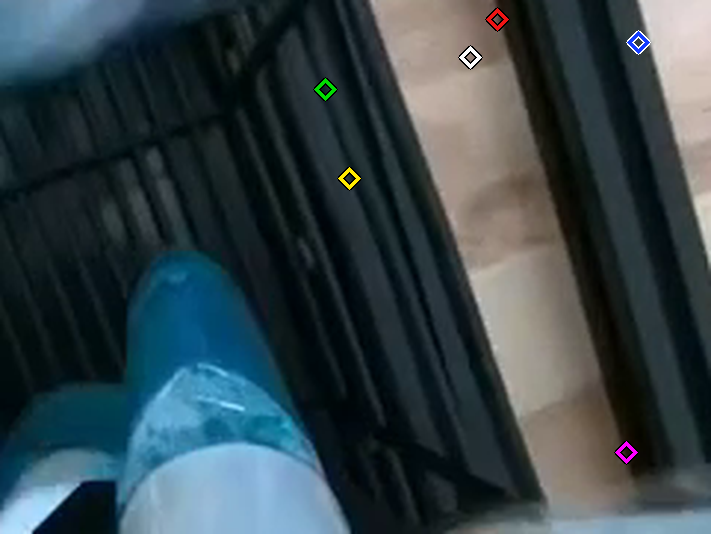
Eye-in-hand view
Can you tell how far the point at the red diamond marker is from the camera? approx. 23.9 centimetres
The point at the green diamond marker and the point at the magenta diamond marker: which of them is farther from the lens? the point at the magenta diamond marker
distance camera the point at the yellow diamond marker approx. 21.1 centimetres
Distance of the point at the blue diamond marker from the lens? approx. 22.6 centimetres
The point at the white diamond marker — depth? approx. 23.7 centimetres
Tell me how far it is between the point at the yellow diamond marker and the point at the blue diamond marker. approx. 6.7 centimetres
